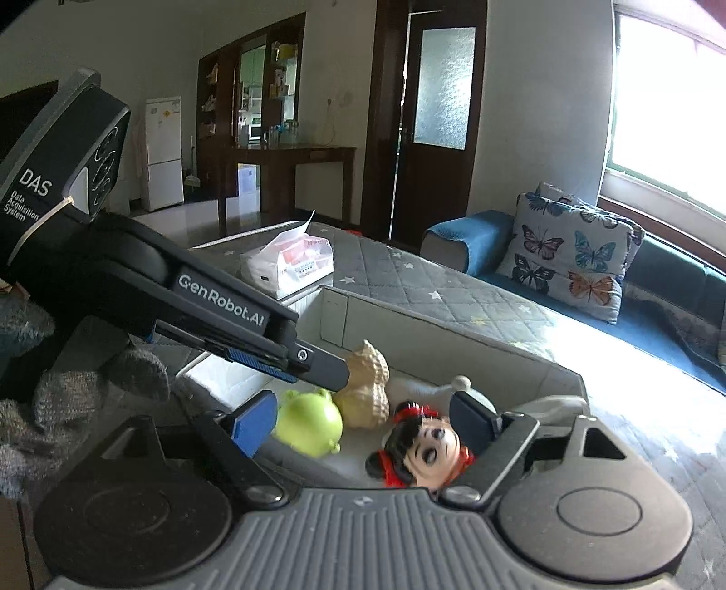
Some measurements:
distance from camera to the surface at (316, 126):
246.4 centimeters
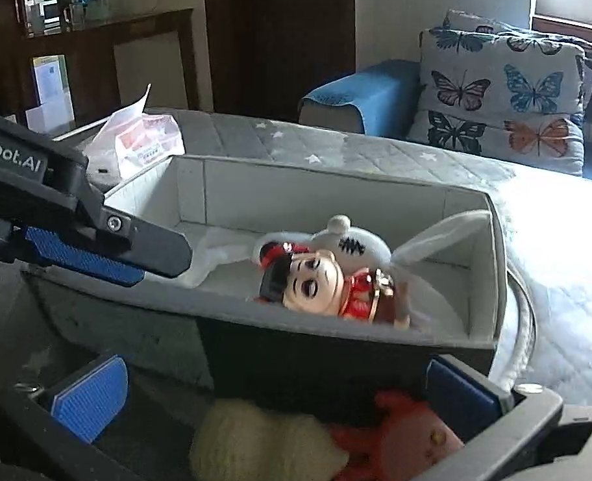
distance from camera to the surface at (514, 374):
27.8 centimeters
